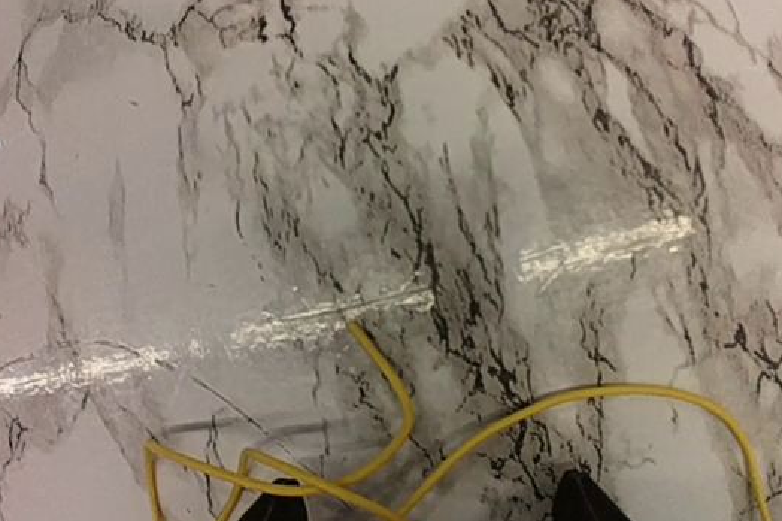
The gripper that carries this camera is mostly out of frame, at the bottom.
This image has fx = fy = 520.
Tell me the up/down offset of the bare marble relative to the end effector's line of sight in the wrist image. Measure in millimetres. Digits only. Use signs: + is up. +64
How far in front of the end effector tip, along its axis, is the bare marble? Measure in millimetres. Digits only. 37
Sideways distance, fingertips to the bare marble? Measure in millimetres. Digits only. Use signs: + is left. -27
